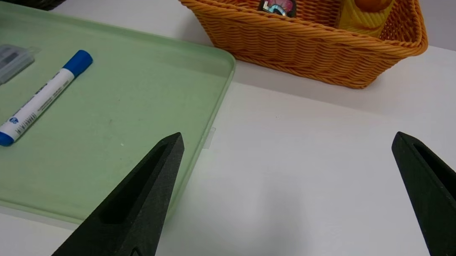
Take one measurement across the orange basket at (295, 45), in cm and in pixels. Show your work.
True size ~ 25.9 cm
Edge pixels: (213, 44), (427, 44)
Size in pixels = 427 - 213 = 214 px
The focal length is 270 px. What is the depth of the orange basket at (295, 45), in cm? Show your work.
Depth = focal length * true size / size in pixels = 270 * 25.9 / 214 = 32.7 cm
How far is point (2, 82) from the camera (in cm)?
30.8
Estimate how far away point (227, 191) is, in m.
0.26
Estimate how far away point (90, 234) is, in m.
0.07
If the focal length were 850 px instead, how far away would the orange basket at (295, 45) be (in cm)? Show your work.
Depth = focal length * true size / size in pixels = 850 * 25.9 / 214 = 102.9 cm
